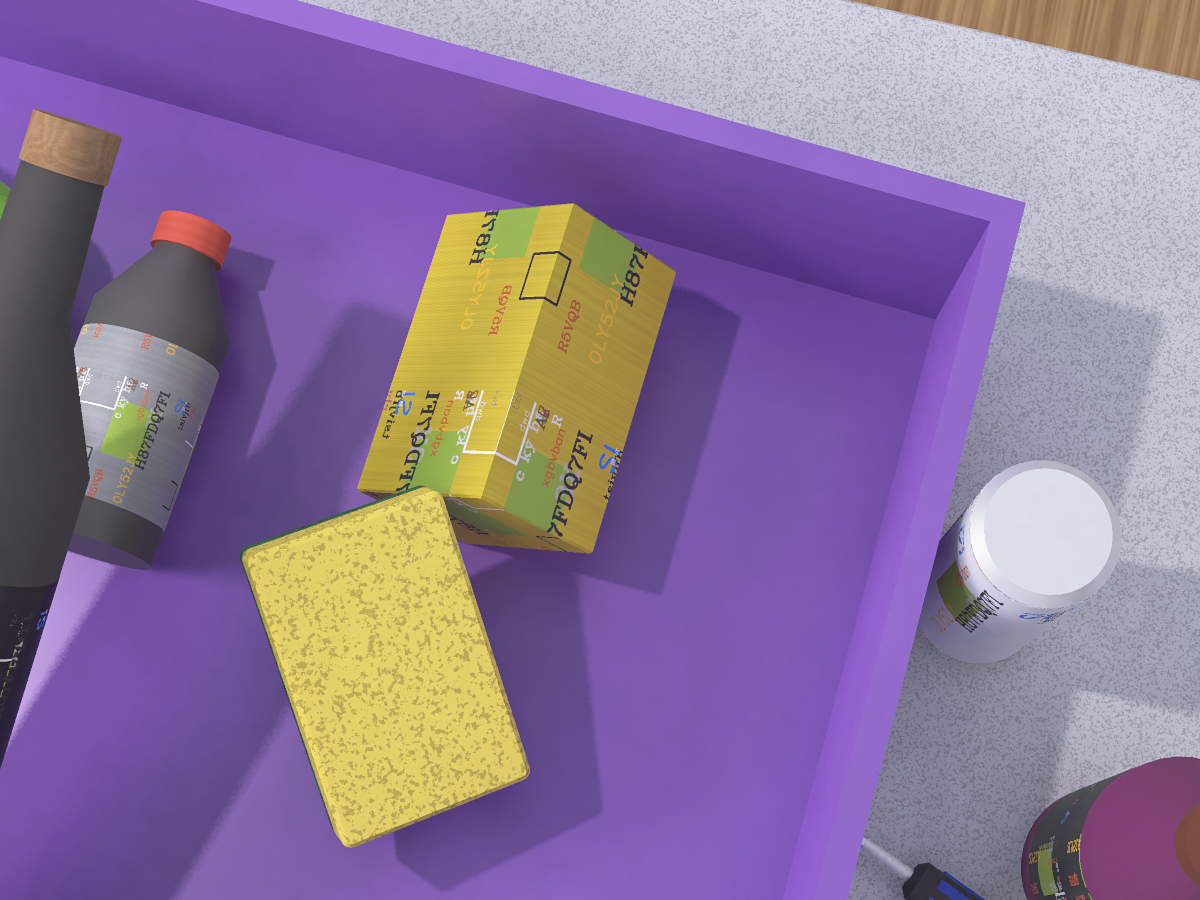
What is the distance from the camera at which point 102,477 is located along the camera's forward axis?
0.810 m

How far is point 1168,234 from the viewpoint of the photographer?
0.906 m

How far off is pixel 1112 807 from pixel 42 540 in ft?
1.226

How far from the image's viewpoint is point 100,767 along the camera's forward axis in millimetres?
839

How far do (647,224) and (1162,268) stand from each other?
0.222m

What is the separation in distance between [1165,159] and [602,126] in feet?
0.887

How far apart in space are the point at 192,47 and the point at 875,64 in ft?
0.965

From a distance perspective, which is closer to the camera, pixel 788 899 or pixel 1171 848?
pixel 1171 848

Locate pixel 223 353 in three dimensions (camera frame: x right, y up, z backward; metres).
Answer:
(-0.151, 0.039, -0.851)

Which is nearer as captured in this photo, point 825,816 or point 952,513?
point 825,816

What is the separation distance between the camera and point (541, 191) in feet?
2.892

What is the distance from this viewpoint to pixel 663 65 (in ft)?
3.024

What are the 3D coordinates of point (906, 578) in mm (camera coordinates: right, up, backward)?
(108, -45, -745)

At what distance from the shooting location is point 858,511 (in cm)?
87.0

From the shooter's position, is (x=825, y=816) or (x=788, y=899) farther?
(x=788, y=899)

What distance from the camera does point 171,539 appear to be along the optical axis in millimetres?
862

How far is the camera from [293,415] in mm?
876
